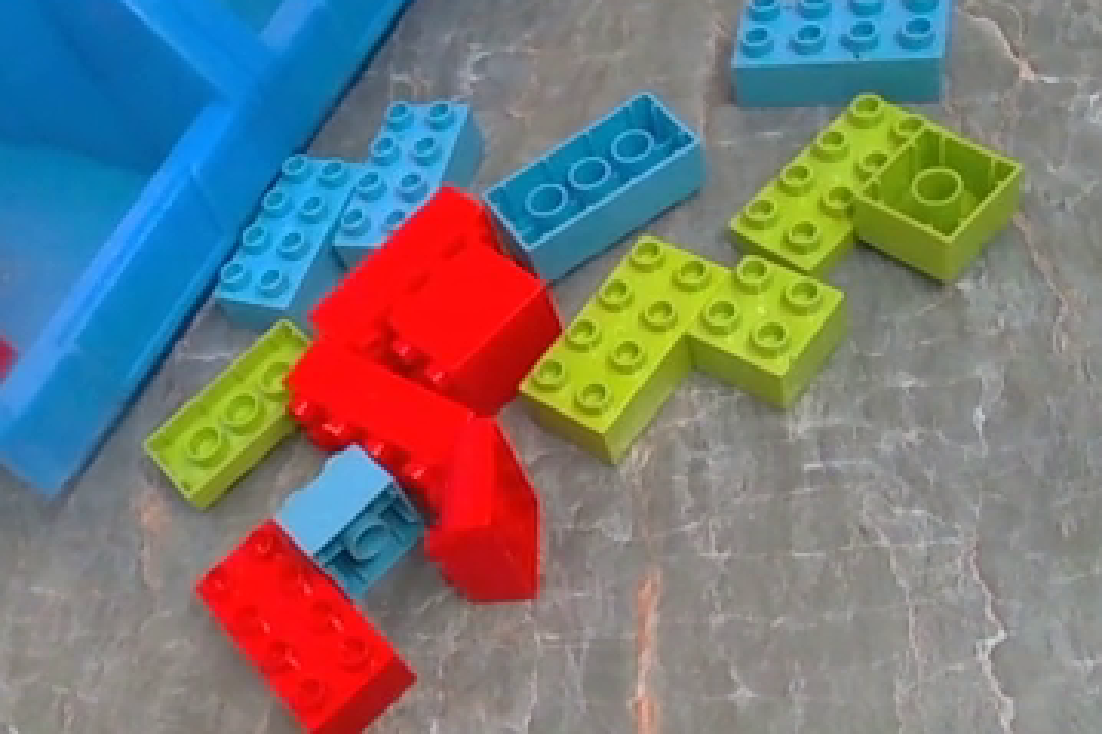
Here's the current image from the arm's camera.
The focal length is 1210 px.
Suppose the image is mirrored top-to-bottom; is the light blue brick at [590, 191] then positioned higher in it than the small red lego at [333, 667]? no
If a printer prints this photo starting from its top edge, which of the light blue brick at [590, 191] or the small red lego at [333, 667] gets printed first? the light blue brick
In a horizontally flipped copy of this photo, which side would the light blue brick at [590, 191] be on compared with the small red lego at [333, 667], left or right? left
